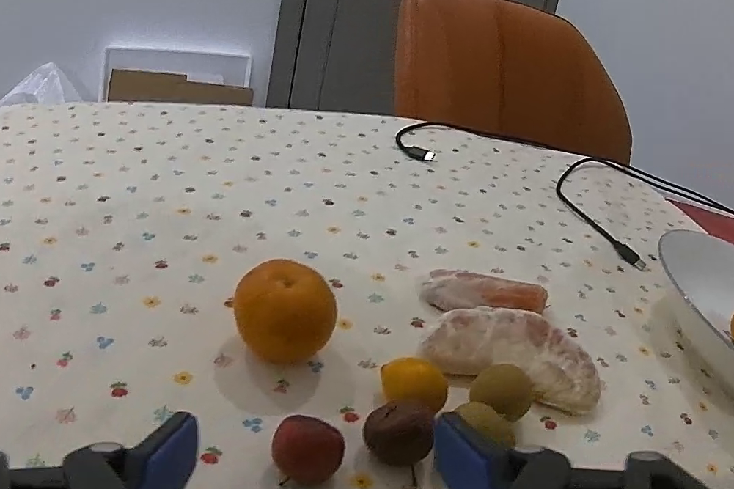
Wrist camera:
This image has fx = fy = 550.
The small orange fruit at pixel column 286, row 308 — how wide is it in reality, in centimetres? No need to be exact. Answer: 4 centimetres
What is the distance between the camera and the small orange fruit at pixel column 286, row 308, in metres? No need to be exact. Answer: 0.21 metres
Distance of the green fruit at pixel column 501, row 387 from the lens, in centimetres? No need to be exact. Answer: 21 centimetres
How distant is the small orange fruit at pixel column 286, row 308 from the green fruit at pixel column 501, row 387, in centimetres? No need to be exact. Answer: 9 centimetres
